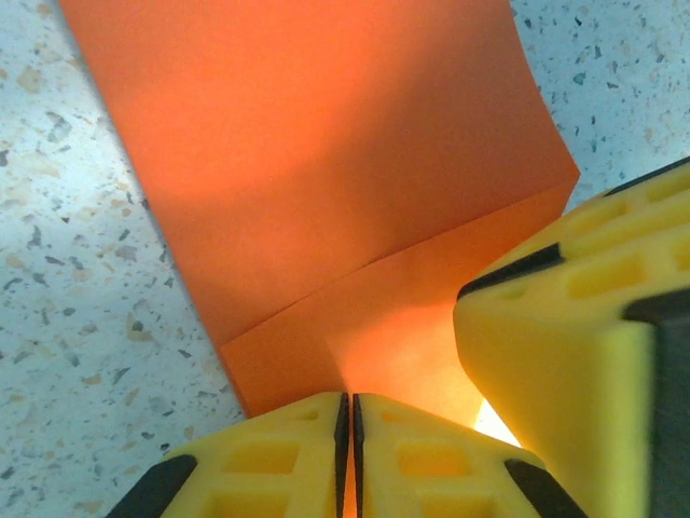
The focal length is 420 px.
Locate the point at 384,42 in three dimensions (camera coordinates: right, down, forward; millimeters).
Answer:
(9, -48, 92)

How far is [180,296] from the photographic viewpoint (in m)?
0.082

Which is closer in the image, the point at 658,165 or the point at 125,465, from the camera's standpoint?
the point at 125,465

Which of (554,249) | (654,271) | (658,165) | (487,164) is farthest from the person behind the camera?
(658,165)

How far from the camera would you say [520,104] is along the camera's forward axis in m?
0.106

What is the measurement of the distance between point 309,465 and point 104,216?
57 mm

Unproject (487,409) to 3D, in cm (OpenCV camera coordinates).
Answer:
(3.7, 3.9, 10.8)

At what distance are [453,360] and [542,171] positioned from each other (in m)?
0.054

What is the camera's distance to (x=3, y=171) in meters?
0.072

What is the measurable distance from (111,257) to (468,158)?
0.265 feet

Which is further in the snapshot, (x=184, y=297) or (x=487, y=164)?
(x=487, y=164)

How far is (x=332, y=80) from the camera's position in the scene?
0.293 feet

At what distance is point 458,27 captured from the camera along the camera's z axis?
3.87 inches

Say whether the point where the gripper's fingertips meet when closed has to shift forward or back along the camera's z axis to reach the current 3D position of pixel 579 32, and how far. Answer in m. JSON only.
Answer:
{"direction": "forward", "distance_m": 0.018}

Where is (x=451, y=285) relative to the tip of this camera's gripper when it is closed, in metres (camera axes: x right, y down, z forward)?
(0.024, -0.028, 0.008)

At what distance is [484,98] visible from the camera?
102mm

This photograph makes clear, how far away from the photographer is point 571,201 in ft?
0.372

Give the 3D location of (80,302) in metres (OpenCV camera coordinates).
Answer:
(-0.049, 0.008, 0.077)

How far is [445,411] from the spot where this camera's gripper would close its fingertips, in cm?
2.6

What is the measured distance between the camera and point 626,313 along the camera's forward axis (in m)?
0.045

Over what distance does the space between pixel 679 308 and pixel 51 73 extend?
98 millimetres

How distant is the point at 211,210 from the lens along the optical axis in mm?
83

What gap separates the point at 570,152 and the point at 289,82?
7.7 centimetres

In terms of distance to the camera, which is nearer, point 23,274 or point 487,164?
point 23,274

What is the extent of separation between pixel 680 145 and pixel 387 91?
0.099m

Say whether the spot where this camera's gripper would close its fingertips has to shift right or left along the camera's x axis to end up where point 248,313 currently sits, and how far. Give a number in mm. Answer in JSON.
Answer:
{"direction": "left", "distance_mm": 21}

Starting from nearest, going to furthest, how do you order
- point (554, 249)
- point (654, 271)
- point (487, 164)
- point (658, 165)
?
point (654, 271), point (554, 249), point (487, 164), point (658, 165)
